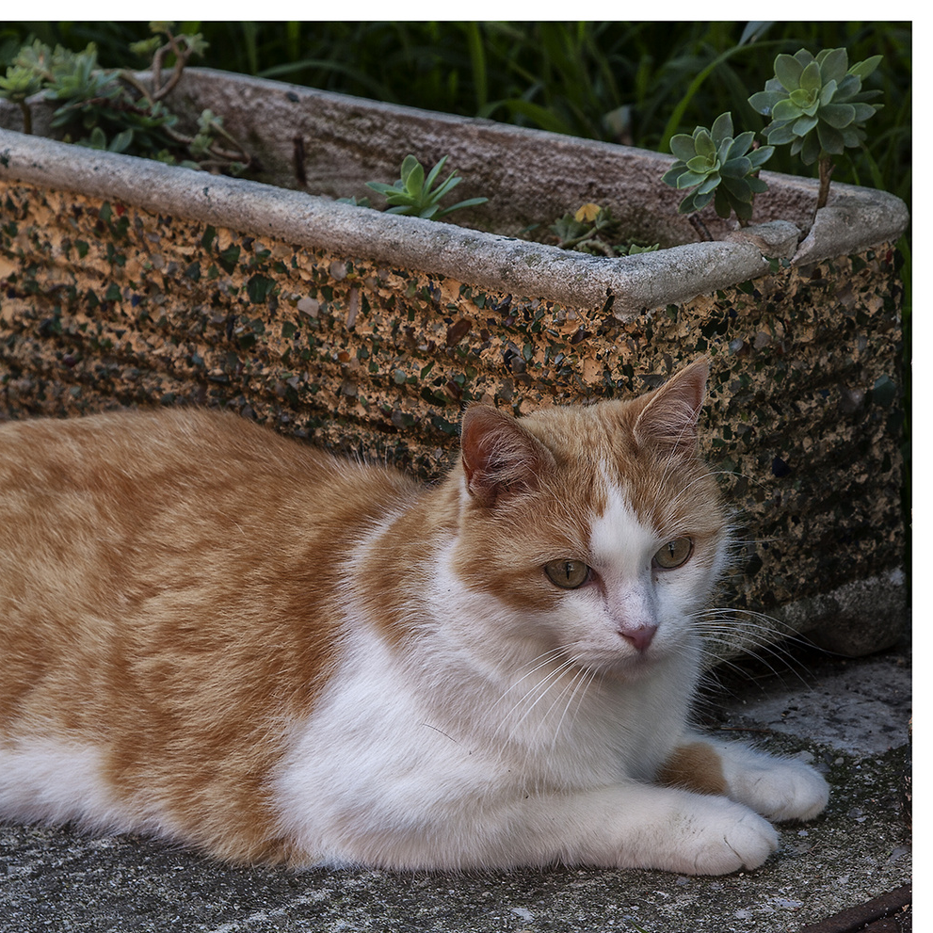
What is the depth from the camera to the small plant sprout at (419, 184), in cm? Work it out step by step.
Opposite edges: (338, 200), (471, 206)
Real span parallel to the image plane ≈ 26.1 cm
Span in the image = √((471 - 338)² + (206 - 200)²) = 133 px
Focal length ≈ 1350 px
Depth = focal length × real span / span in the image = 1350 × 26.1 / 133 = 264.9 cm
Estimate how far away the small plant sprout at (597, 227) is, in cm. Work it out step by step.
Opposite edges: (551, 225), (658, 247)
Real span parallel to the image plane ≈ 23.0 cm
Span in the image = √((658 - 551)² + (247 - 225)²) = 109 px
Depth = focal length × real span / span in the image = 1350 × 23.0 / 109 = 284.9 cm
